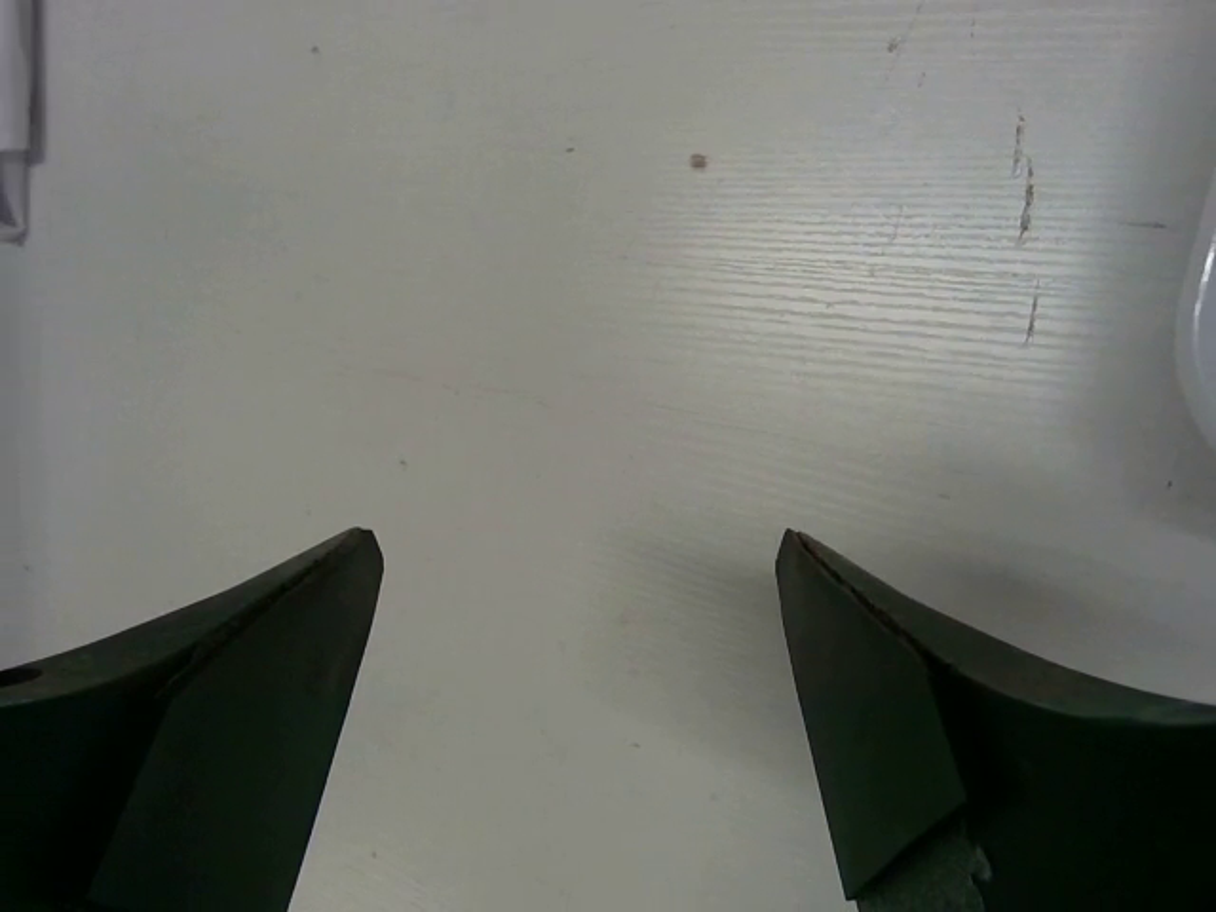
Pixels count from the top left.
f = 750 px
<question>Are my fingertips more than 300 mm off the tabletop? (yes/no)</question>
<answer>no</answer>
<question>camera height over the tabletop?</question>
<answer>approximately 268 mm</answer>
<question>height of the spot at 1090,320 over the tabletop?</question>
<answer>approximately 0 mm</answer>
